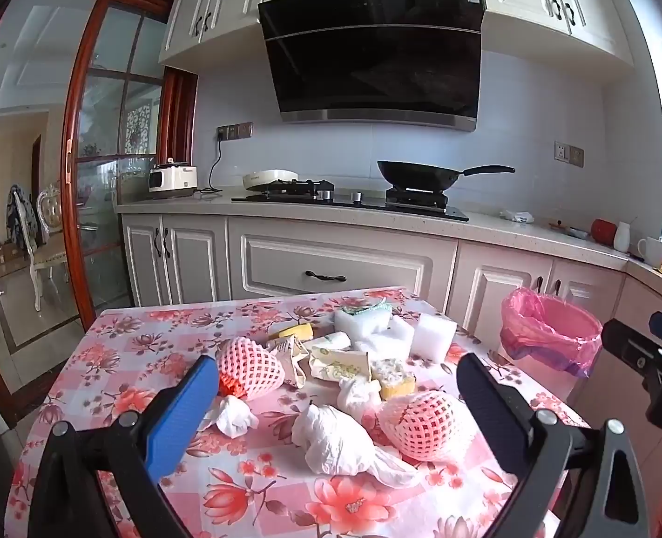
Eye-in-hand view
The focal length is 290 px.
The surface at (239, 239) — depth? Measure in m. Answer: 0.930 meters
Where along the depth axis is the surface at (452, 99), counting from the camera? Measure in m. Answer: 0.928 meters
Seen from the camera, which is farther off, the surface at (156, 296) or the surface at (157, 473)? Answer: the surface at (156, 296)
Next, the distance between the surface at (239, 239) and the surface at (278, 464). Measure in m. Answer: 0.786 meters
